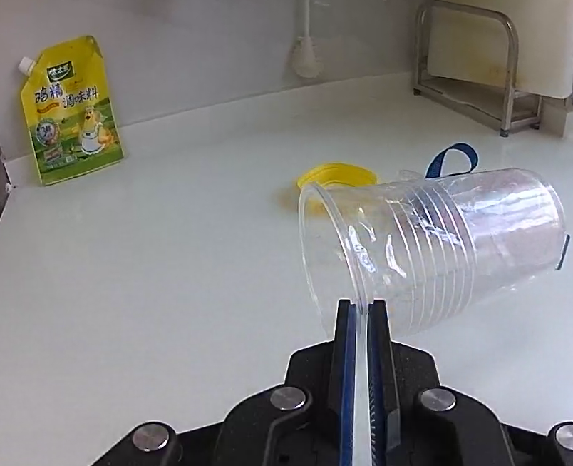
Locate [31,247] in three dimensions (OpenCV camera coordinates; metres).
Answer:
(-0.276, 0.020, 0.413)

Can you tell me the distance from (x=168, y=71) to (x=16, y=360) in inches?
16.62

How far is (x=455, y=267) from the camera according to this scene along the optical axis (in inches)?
5.42

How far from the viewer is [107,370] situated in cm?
28.1

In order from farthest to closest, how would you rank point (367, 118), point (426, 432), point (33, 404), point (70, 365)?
point (367, 118)
point (70, 365)
point (33, 404)
point (426, 432)

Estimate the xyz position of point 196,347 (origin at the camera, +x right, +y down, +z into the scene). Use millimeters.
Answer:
(-65, 79, 295)

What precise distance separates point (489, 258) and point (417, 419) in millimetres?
83

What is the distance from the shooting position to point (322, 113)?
2.126ft

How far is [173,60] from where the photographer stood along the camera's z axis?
55.6 centimetres

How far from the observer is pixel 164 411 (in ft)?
0.83

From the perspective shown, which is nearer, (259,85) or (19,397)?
(19,397)

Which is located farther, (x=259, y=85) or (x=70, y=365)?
(x=259, y=85)

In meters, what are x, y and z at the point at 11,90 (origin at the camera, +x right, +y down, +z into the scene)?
(-0.383, -0.179, 0.487)

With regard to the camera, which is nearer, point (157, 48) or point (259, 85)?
point (157, 48)

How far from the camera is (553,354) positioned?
247 mm

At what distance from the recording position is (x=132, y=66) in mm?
539

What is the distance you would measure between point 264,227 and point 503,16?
15.86 inches

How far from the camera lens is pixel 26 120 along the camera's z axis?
19.48 inches

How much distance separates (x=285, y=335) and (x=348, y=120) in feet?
1.33

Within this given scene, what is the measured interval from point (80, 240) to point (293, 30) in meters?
0.41

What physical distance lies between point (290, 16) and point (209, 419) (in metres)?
0.54

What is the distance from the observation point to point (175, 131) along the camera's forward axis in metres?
0.60

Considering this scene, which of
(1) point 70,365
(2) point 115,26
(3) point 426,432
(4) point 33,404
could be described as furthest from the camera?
(2) point 115,26
